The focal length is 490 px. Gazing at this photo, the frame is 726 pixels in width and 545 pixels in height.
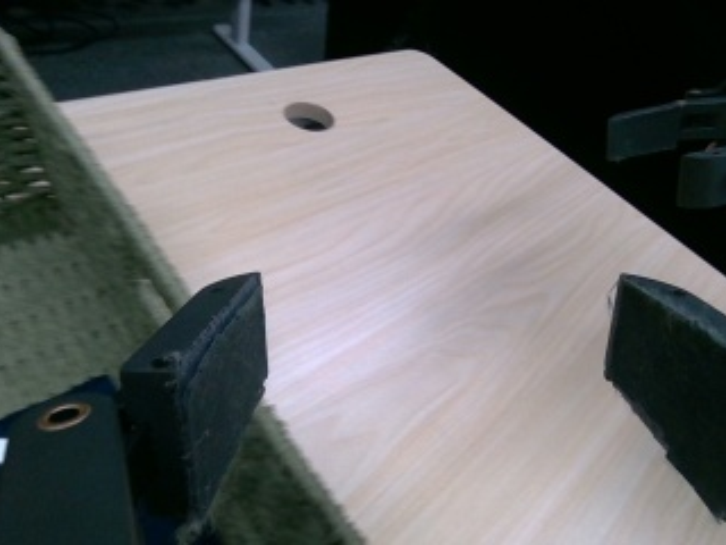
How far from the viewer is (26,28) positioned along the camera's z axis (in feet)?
5.515

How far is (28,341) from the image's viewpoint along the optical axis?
0.274 m

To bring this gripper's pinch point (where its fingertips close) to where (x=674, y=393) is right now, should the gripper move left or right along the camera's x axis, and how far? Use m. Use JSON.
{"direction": "right", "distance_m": 0.034}

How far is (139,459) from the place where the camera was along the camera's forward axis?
0.063m

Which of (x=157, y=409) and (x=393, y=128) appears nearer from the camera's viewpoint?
(x=157, y=409)

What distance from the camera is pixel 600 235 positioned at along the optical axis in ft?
1.564

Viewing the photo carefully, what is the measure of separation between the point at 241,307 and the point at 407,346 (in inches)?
10.20

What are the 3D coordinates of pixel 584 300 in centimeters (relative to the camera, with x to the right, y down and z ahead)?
(18.8, 2.4, 40.6)

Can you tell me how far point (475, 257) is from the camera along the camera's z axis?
1.345 feet

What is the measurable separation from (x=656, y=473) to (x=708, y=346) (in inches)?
12.12

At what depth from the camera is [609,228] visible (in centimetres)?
48.7

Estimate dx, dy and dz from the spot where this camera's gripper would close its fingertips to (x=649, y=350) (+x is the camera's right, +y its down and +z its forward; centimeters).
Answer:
(3.3, 0.6, -3.0)

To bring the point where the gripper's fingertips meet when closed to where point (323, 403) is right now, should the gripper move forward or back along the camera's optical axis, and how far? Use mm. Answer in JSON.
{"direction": "forward", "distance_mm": 182}

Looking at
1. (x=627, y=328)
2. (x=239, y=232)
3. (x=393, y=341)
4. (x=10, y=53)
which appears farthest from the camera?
(x=239, y=232)

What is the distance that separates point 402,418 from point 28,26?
2.020 meters

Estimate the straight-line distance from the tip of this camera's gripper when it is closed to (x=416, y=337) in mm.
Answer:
233

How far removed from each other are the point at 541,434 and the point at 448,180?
255 millimetres

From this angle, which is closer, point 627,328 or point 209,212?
point 627,328

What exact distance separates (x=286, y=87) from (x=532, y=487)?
17.00 inches

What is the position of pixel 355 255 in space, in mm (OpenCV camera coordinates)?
(-6, -13, 380)

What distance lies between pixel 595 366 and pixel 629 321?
307 millimetres

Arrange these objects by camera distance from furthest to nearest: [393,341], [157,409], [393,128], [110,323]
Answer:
[393,128], [393,341], [110,323], [157,409]

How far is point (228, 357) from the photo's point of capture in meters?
0.078

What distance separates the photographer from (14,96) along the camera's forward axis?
0.281 meters

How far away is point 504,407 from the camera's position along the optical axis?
0.320 metres

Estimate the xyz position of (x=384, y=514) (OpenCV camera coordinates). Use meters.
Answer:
(0.012, 0.128, 0.260)

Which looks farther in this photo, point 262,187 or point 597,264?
point 597,264
